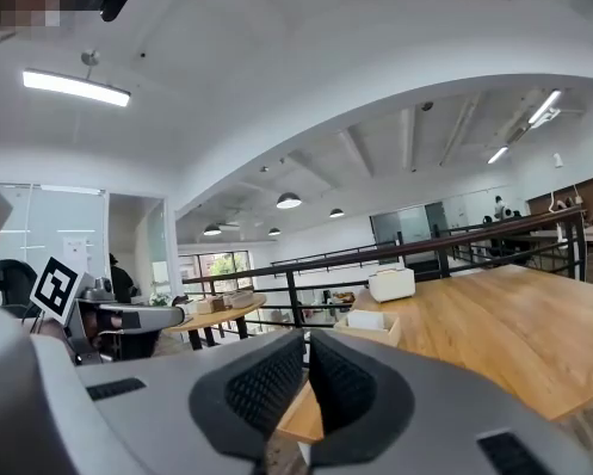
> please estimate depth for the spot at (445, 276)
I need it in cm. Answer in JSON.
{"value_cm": 99.9}
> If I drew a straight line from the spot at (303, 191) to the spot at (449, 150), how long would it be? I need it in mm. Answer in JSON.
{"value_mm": 4875}
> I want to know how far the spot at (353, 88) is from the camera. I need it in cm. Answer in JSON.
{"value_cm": 129.5}
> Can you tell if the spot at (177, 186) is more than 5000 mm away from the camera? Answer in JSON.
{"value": false}
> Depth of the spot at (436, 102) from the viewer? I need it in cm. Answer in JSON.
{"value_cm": 252.8}
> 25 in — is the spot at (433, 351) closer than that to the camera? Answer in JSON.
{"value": true}
